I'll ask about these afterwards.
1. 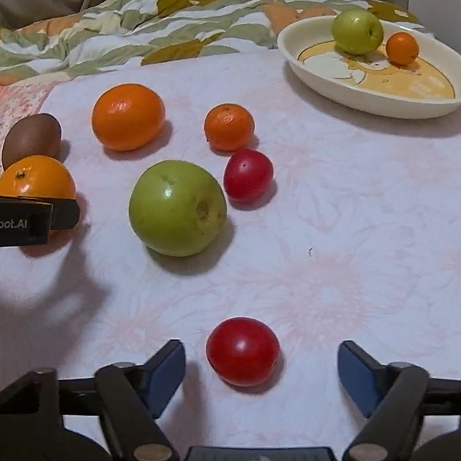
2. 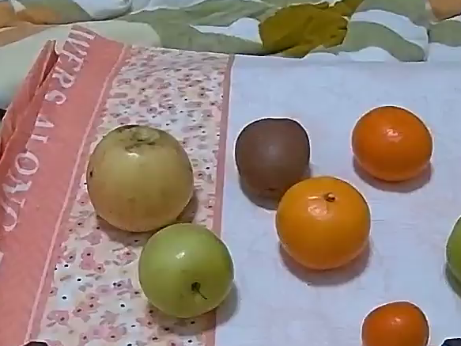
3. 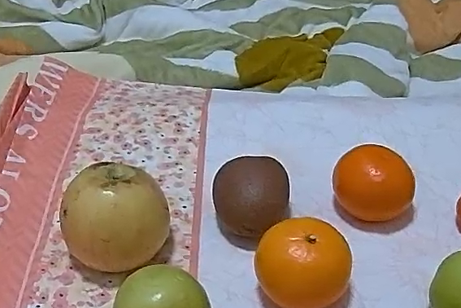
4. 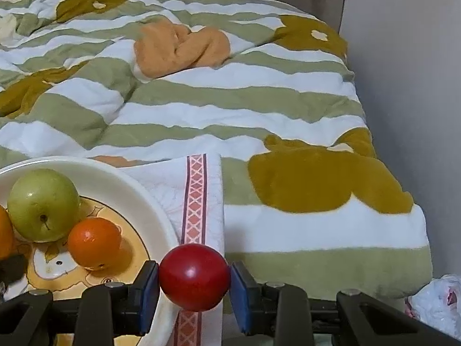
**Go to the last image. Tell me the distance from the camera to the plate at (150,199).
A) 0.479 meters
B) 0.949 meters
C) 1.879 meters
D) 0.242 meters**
D)

